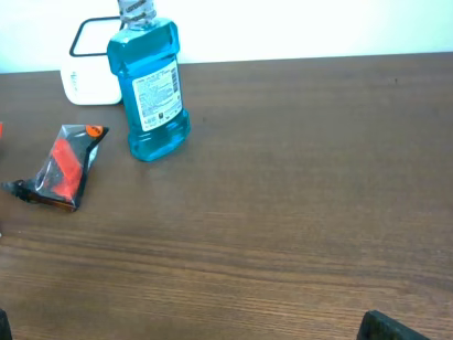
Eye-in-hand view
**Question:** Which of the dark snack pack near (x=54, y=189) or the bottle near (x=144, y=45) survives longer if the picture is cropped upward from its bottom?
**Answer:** The bottle

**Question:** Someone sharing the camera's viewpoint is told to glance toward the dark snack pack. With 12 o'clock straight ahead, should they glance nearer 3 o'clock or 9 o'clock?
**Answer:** 9 o'clock

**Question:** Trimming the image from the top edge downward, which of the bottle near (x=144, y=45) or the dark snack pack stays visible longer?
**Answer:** The dark snack pack

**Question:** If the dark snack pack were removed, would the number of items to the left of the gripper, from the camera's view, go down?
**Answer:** Yes

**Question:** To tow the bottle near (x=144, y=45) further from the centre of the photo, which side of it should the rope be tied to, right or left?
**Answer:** Left

